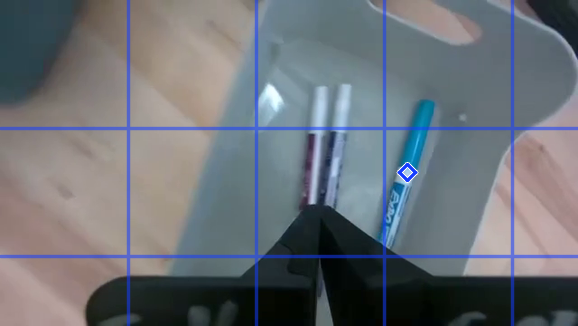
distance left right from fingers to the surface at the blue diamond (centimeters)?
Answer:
right by 6.6 centimeters
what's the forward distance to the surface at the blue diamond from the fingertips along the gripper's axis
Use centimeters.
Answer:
8.1 centimeters
